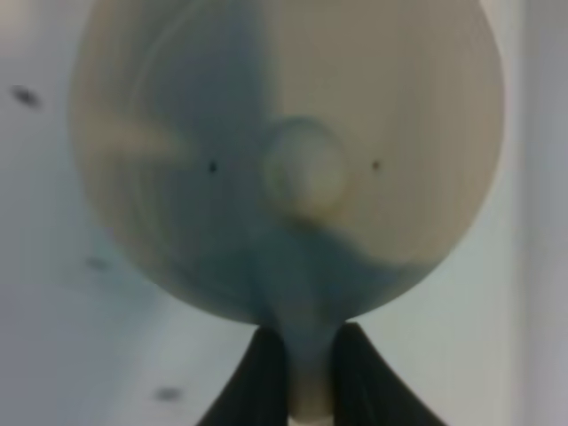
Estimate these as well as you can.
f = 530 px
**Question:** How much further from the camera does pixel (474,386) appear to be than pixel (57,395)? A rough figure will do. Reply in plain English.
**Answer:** Depth difference is 22 centimeters.

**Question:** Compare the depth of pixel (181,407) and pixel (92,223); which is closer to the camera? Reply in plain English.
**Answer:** It looks like pixel (92,223) is nearer.

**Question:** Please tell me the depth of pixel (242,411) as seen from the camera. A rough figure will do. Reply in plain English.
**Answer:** Around 8 centimeters.

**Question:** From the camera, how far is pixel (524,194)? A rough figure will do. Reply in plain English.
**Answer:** Depth: 41 centimeters.

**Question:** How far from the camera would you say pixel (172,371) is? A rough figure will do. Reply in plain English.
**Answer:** Somewhere near 26 centimeters.

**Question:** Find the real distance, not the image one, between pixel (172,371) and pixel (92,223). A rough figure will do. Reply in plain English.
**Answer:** Around 8 centimeters.

